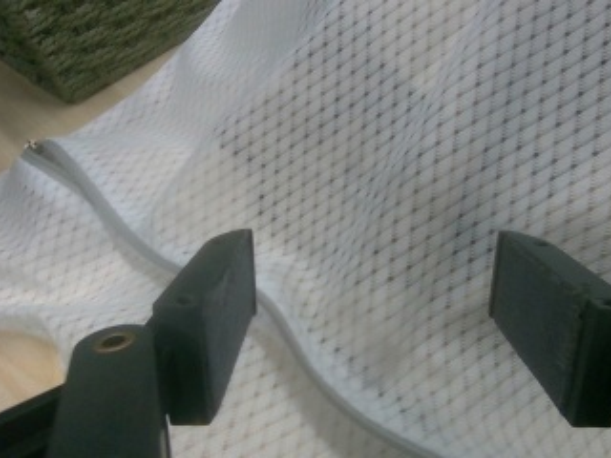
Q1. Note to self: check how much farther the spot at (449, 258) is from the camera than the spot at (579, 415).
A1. 6.6 cm

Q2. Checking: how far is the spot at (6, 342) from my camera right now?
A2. 19.6 cm

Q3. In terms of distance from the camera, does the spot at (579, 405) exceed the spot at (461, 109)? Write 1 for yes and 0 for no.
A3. 0

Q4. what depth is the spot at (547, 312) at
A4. 7.8 cm

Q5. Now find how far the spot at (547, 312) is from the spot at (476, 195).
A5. 5.7 cm

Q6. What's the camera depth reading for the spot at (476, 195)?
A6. 12.8 cm

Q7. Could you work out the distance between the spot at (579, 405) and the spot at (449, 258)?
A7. 7.0 cm

